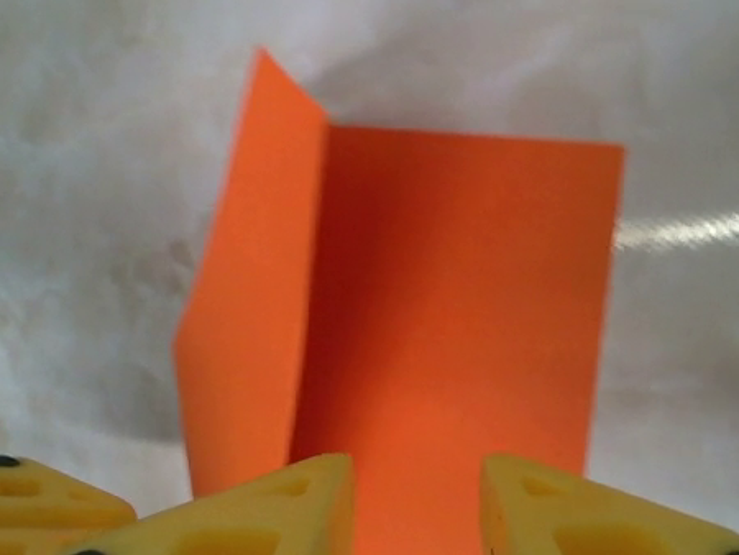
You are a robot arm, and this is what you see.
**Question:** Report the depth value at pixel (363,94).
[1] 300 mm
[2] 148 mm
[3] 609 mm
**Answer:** [2]

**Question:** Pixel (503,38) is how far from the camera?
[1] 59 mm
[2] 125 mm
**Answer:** [2]

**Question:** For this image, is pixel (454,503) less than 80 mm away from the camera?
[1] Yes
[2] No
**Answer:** [2]

